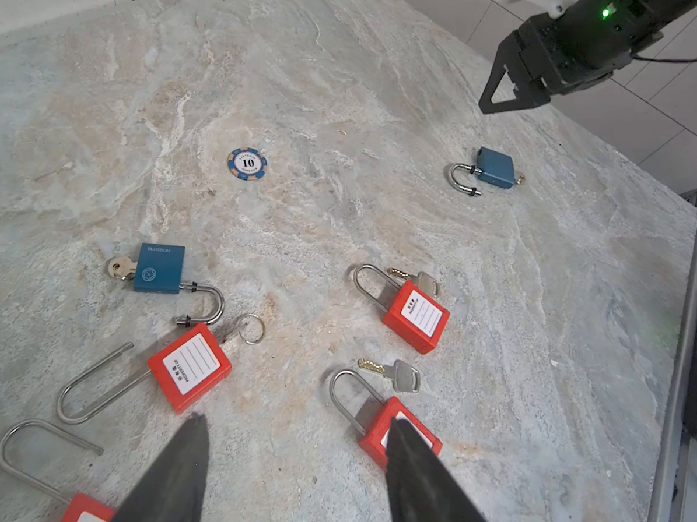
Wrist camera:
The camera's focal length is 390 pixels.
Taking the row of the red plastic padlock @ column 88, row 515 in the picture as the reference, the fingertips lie above it.
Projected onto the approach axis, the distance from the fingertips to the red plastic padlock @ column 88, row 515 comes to 64 millimetres.
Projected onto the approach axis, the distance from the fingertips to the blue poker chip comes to 320 millimetres.
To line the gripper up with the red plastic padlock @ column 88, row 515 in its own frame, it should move 114 millimetres left and 151 millimetres down.
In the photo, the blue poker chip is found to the left of the gripper.
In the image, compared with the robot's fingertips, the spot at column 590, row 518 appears lower.
